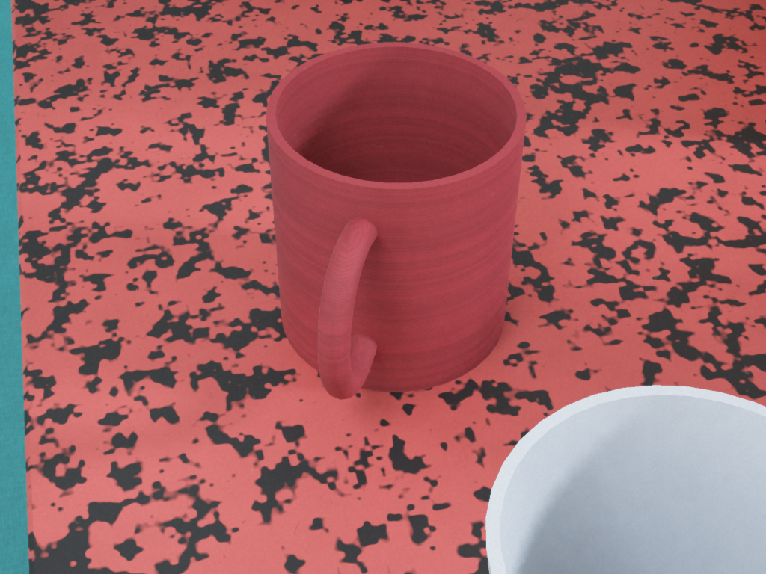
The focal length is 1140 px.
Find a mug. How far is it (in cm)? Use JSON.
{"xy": [402, 229], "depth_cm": 34.8}
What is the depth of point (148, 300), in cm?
43.2
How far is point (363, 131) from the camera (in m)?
0.419
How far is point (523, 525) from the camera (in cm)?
26.7
